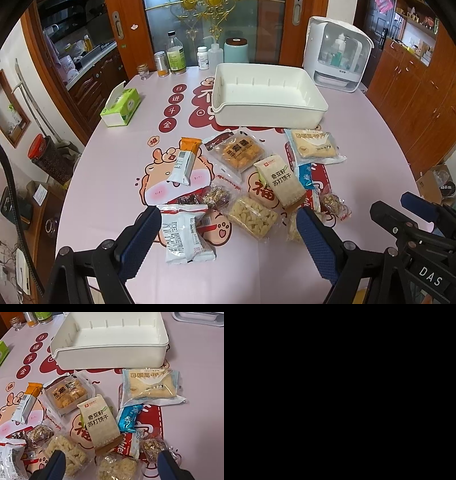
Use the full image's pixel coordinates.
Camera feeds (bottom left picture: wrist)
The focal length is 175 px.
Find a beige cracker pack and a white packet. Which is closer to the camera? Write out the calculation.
Beige cracker pack: at (100, 423), depth ≈ 34.7 cm
White packet: at (8, 465), depth ≈ 29.6 cm
Depths: 29.6 < 34.7
Closer to the camera: white packet
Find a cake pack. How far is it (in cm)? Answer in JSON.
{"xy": [149, 385], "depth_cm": 38.0}
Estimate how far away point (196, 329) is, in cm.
54.7
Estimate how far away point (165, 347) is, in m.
0.384
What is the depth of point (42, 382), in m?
0.482
